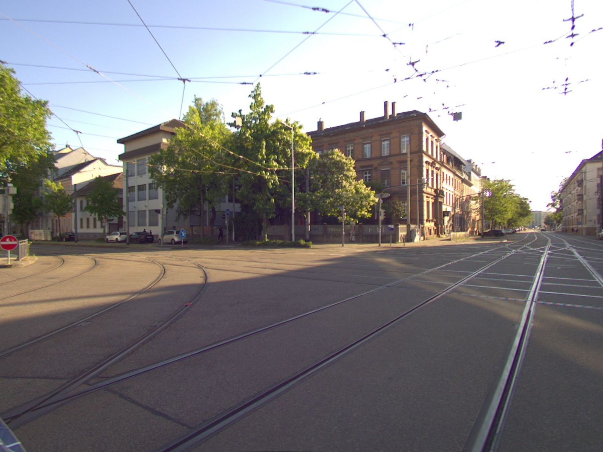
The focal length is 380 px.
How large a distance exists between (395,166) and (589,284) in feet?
137

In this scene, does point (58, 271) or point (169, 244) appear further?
point (169, 244)

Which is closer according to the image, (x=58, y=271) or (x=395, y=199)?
(x=58, y=271)

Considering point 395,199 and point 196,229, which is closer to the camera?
point 395,199

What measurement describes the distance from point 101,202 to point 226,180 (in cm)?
2629

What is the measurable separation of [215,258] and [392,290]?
1429 centimetres

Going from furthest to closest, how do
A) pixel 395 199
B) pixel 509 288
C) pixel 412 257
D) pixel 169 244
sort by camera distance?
pixel 395 199, pixel 169 244, pixel 412 257, pixel 509 288

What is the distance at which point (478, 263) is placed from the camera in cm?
1660

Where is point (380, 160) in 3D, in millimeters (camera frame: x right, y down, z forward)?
(10719, -8679, 51670)

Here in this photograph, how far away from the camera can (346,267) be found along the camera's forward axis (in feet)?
50.4

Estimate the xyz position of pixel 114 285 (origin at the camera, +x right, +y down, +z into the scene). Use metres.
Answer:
(-5.42, 1.66, 10.58)

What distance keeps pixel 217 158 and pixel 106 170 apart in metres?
50.6

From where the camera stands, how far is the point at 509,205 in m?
78.6

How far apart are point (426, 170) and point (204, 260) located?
3815 centimetres

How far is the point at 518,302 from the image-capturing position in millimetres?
7772

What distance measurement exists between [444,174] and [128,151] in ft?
163

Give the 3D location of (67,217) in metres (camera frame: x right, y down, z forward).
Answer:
(-45.90, -1.54, 71.21)

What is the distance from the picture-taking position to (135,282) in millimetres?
11141

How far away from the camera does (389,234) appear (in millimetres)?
38363

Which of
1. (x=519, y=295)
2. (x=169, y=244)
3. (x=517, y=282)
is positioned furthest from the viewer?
(x=169, y=244)

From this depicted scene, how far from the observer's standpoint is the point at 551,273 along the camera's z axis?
12874mm

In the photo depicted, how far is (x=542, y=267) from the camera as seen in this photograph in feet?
47.6

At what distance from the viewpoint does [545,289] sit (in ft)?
31.1
